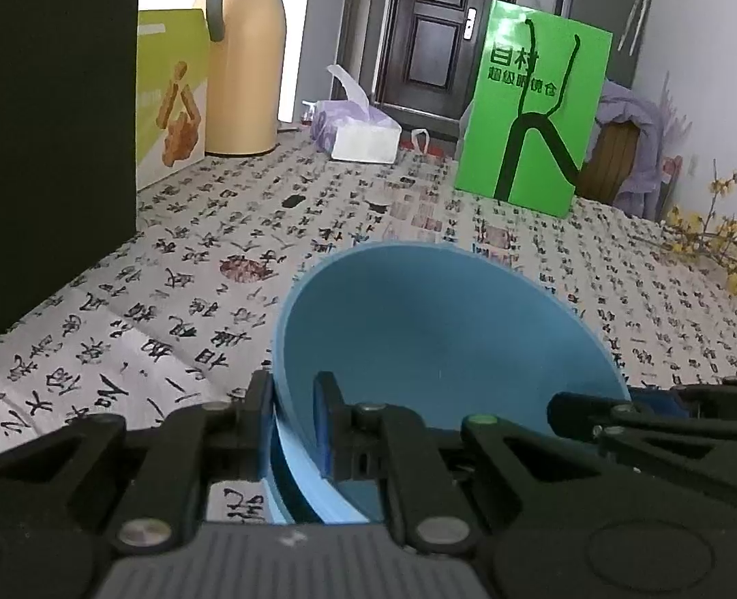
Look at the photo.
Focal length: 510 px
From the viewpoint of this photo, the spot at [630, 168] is 1.28 m away.
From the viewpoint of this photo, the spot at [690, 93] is 1.98 m away.
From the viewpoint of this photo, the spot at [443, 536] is 0.06 m away.
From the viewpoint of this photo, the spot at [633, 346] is 0.46 m away.
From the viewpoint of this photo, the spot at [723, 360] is 0.47 m away.
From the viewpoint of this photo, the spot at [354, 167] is 0.74 m away.
